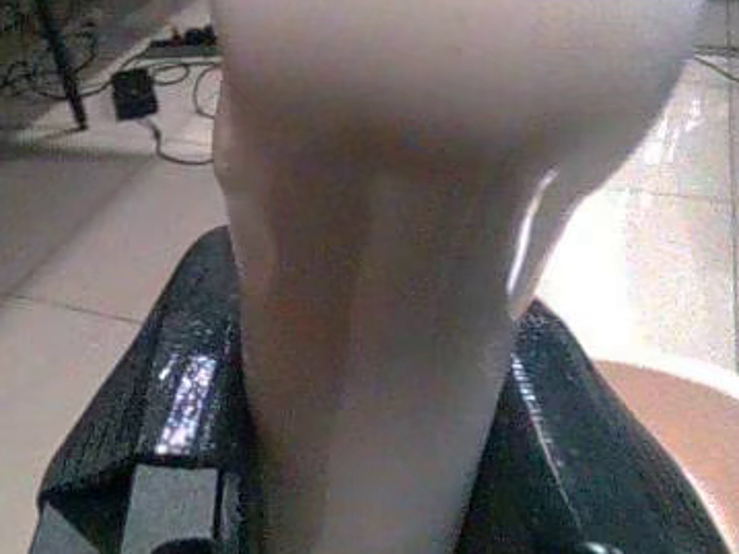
the spot at (721,322) further from lens than the spot at (217,322)
True or false?
true
the spot at (256,466) further from lens than the spot at (711,332)
True or false?
false
What's the range from the camera to the spot at (196,270)? [centimeters]
7.6 cm
Estimate the distance that separates the spot at (721,322) and the spot at (217,322). [centimeters]
110.0 cm
Does the spot at (190,336) lie beyond 3 cm of the camera? True or false?
true
Say the depth of the spot at (400,377). [centimeters]
5.8 cm
